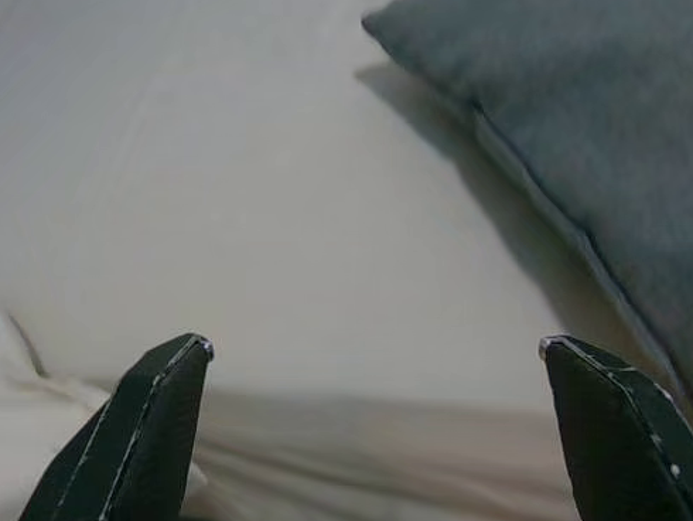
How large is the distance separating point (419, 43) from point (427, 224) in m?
0.113

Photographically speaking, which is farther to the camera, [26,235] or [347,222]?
[26,235]

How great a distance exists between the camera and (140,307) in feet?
1.189

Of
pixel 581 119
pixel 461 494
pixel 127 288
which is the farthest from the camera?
pixel 127 288

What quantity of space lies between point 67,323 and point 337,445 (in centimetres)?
19.3

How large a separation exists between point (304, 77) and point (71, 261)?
0.733ft

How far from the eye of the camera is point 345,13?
19.81 inches

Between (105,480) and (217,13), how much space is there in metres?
0.565

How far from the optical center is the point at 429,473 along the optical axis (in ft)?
0.999

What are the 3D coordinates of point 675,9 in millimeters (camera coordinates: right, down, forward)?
(145, -111, 258)

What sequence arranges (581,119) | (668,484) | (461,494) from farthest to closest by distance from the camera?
1. (461,494)
2. (581,119)
3. (668,484)

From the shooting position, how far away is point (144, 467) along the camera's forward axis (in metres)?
0.076

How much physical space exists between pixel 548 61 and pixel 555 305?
0.397ft

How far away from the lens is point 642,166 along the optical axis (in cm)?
24.1

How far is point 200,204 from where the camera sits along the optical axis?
404 mm

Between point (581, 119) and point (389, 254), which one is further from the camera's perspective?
point (389, 254)

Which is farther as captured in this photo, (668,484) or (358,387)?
(358,387)

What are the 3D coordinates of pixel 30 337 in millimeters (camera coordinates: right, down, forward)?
(-204, 50, 366)

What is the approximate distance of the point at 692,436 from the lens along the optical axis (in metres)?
0.075

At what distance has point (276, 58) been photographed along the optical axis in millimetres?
486

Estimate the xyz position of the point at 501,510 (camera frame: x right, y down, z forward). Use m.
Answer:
(0.086, 0.139, 0.315)

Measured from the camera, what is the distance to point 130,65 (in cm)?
53.9

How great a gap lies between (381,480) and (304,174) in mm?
203
